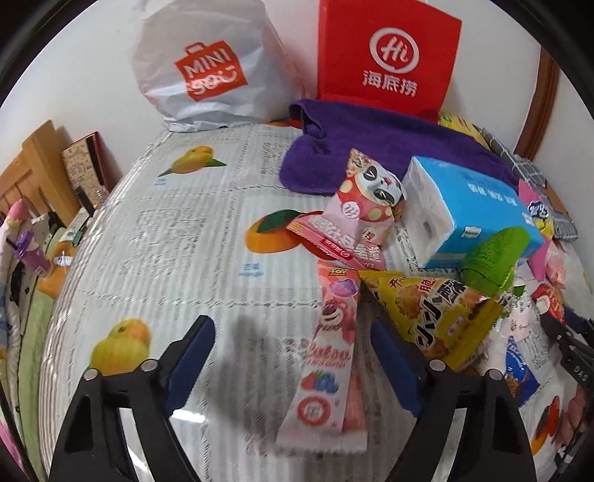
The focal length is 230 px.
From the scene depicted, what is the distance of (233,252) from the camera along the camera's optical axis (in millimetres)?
168

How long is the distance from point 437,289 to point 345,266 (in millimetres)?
70

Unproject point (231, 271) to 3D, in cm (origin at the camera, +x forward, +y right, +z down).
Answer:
(15.9, -4.4, 1.0)

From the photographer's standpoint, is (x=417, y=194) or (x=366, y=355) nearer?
(x=366, y=355)

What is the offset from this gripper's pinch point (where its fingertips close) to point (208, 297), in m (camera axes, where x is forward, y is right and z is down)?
(0.015, -0.057, -0.008)

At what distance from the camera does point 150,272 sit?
155 mm

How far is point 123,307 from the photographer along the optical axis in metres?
0.136

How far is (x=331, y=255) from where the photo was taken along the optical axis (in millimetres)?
159

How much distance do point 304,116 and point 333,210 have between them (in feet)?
0.660

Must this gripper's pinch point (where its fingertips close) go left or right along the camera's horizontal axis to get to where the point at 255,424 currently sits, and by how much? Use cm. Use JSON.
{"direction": "left", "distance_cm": 2.0}

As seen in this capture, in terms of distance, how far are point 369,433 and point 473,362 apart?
0.075 m

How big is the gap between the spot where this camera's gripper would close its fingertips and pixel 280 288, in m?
0.027

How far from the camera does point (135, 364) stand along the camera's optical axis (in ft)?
0.369

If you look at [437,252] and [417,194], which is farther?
[417,194]

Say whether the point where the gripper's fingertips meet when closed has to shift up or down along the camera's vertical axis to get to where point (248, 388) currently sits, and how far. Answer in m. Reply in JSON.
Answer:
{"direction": "down", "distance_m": 0.039}

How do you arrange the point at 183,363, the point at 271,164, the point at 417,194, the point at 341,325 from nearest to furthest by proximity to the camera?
1. the point at 183,363
2. the point at 341,325
3. the point at 417,194
4. the point at 271,164

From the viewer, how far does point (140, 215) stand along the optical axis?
193mm

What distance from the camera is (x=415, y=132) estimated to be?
317mm

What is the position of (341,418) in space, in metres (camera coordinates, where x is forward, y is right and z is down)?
(0.076, 0.020, 0.067)

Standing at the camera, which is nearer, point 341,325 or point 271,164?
point 341,325

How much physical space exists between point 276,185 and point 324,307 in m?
0.140

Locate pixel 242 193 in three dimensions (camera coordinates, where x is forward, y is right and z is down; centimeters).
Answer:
(20.9, -4.9, -6.2)

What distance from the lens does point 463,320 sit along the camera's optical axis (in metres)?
0.084

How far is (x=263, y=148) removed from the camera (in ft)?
0.860

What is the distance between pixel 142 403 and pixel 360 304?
13.5cm

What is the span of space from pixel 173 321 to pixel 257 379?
6.9 cm

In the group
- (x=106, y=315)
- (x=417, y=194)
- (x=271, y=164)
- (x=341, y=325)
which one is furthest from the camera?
(x=271, y=164)
